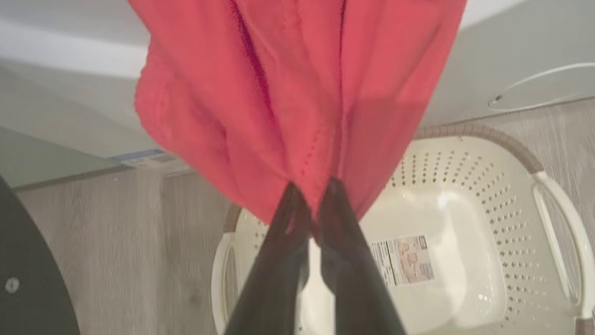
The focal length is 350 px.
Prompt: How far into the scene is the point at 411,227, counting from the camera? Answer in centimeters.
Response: Approximately 44.8 centimeters.

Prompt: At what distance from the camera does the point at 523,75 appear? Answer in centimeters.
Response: Approximately 31.8 centimeters.

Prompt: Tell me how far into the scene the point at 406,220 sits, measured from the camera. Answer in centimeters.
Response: Approximately 45.1 centimeters.

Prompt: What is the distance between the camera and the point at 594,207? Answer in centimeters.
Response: Approximately 40.4 centimeters.

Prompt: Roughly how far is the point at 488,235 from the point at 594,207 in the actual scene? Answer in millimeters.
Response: Approximately 141 millimeters.

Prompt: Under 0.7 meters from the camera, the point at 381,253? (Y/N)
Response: Y.

